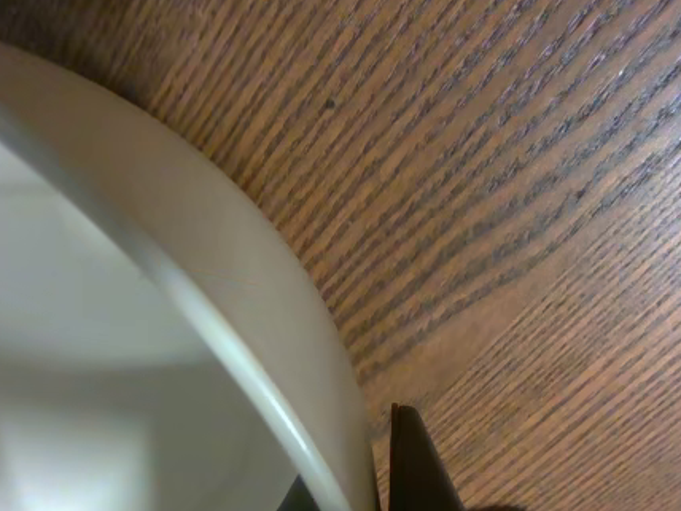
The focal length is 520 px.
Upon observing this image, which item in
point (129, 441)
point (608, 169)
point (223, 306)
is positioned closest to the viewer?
point (223, 306)

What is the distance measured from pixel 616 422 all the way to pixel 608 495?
0.79 inches

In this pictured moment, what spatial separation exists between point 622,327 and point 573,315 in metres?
0.010

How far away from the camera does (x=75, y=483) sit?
0.464 feet

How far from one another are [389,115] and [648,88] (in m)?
0.047

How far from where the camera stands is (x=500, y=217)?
0.102m

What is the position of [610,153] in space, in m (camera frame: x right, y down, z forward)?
(0.051, -0.019, 0.095)

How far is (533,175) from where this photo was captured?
9.8 centimetres

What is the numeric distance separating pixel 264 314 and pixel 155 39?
0.065 meters

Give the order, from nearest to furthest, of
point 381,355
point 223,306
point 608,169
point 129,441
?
point 223,306
point 608,169
point 381,355
point 129,441

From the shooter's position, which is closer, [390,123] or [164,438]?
[390,123]

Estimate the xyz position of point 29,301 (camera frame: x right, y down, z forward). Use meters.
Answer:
(-0.076, 0.011, 0.128)

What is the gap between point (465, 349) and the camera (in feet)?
0.369

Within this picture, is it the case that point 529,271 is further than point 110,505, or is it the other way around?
point 110,505

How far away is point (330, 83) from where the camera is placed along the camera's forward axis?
9.9 centimetres

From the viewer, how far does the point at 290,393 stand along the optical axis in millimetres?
64

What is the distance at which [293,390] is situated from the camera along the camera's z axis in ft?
0.212

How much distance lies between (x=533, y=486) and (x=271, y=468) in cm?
6.3

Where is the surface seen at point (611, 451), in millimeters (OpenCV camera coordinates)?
(62, 44, 115)

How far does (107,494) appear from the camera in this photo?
0.141m

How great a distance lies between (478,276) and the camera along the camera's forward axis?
107 millimetres

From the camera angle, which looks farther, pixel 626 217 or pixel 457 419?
pixel 457 419

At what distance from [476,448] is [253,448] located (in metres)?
0.054
